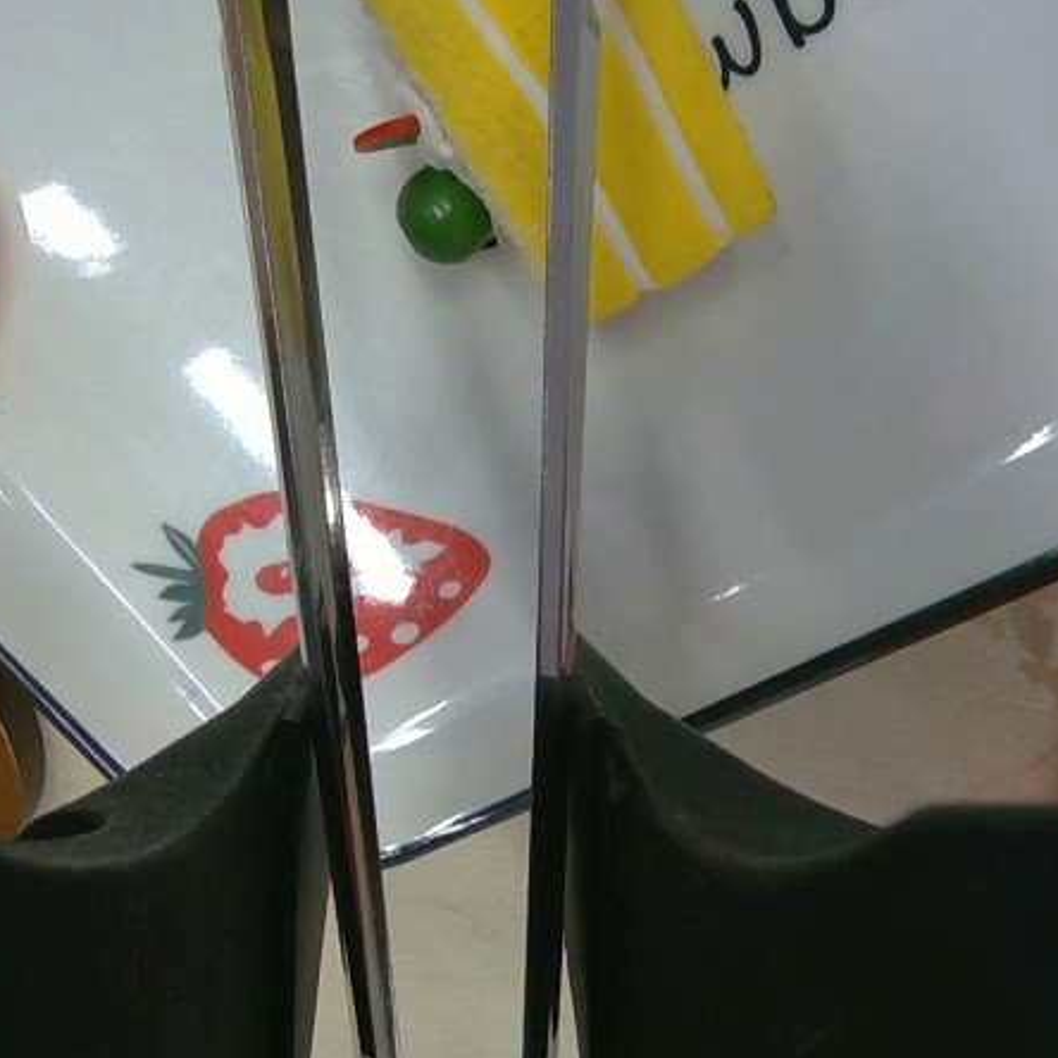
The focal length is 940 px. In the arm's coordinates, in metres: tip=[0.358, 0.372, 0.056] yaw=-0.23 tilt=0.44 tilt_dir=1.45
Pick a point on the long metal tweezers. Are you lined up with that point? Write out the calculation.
Long metal tweezers: pixel (356, 904)
Where the gripper would land: (453, 542)
Offset right in the picture ≈ -0.008 m
Offset up in the picture ≈ -0.013 m
Picture right, in the arm's axes = (cos(yaw), sin(yaw)) = (cos(-0.23), sin(-0.23)) = (0.974, -0.228)
Picture up, in the arm's axes = (-sin(yaw), cos(yaw)) = (0.228, 0.974)
Move = offset right × picture right + offset up × picture up = -0.008 × (0.974, -0.228) + (-0.013) × (0.228, 0.974) = (-0.011, -0.011) m
Target = tip + move = (0.358, 0.372) + (-0.011, -0.011) = (0.347, 0.361) m
Length of the move = √((-0.011)² + (-0.011)²) = 0.016 m
Lined up (within 0.02 m)? 0.016 < 0.02, so yes
